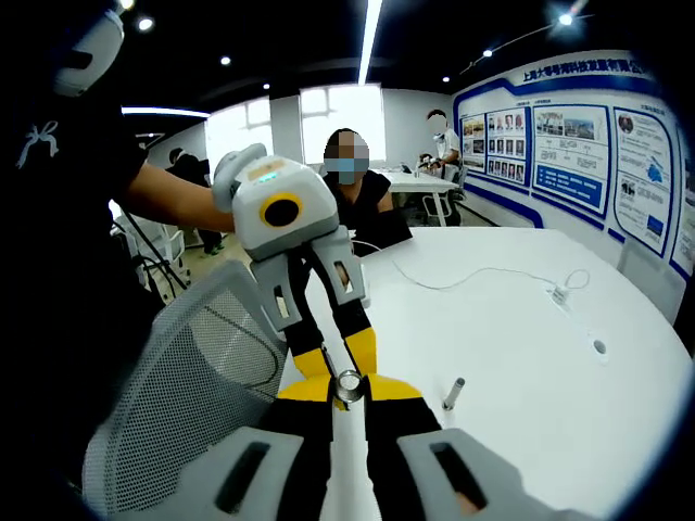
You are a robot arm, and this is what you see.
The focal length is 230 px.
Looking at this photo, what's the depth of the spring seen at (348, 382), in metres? The camera is 0.112 metres from the spring seen at (348, 382).
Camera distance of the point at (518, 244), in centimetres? The camera is 66.4 centimetres from the point at (518, 244).
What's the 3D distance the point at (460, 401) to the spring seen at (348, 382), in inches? Roughly 8.8 inches.
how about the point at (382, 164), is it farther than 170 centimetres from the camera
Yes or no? Yes.
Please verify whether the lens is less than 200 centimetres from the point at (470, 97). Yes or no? No.
